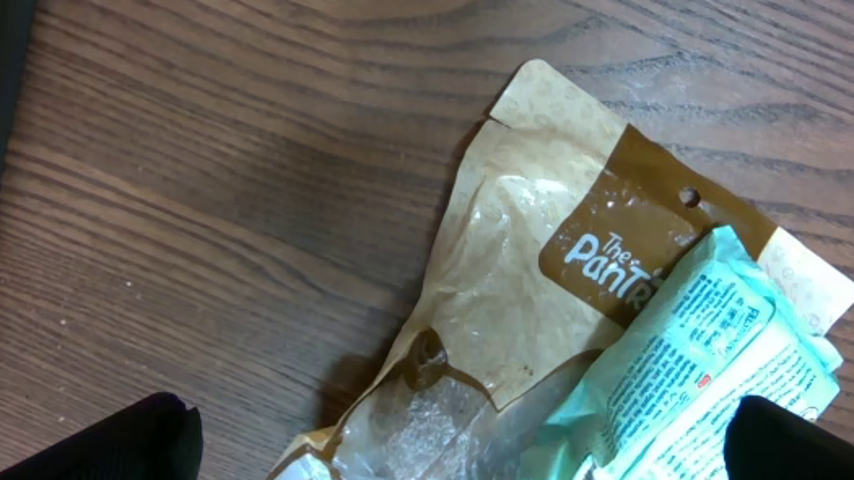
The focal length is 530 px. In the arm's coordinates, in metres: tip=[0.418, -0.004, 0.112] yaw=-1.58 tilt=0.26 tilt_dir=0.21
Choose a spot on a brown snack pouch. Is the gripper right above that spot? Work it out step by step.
Brown snack pouch: at (581, 210)
Going straight down, the gripper lands at: (456, 283)
Offset right in the image ≈ 0.043 m
Offset up in the image ≈ 0.024 m
Image right, in the arm's axes = (cos(yaw), sin(yaw)) = (cos(-1.58), sin(-1.58)) = (-0.009, -1.000)
Image up, in the arm's axes = (-sin(yaw), cos(yaw)) = (1.000, -0.009)
Move = offset right × image right + offset up × image up = 0.043 × (-0.009, -1.000) + 0.024 × (1.000, -0.009) = (0.024, -0.043) m
Goal = tip + move = (0.418, -0.004) + (0.024, -0.043) = (0.442, -0.047) m
Length of the move = √(0.024² + (-0.043)²) = 0.049 m
Lined up (within 0.02 m)? 0.049 ≥ 0.02, so no
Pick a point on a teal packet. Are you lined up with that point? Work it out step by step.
Teal packet: at (622, 471)
Going straight down, the gripper lands at: (456, 283)
Offset right in the image ≈ 0.056 m
Offset up in the image ≈ -0.056 m
Image right, in the arm's axes = (cos(yaw), sin(yaw)) = (cos(-1.58), sin(-1.58)) = (-0.009, -1.000)
Image up, in the arm's axes = (-sin(yaw), cos(yaw)) = (1.000, -0.009)
Move = offset right × image right + offset up × image up = 0.056 × (-0.009, -1.000) + (-0.056) × (1.000, -0.009) = (-0.057, -0.055) m
Goal = tip + move = (0.418, -0.004) + (-0.057, -0.055) = (0.361, -0.059) m
Length of the move = √((-0.057)² + (-0.055)²) = 0.079 m
Lined up (within 0.02 m)? 0.079 ≥ 0.02, so no
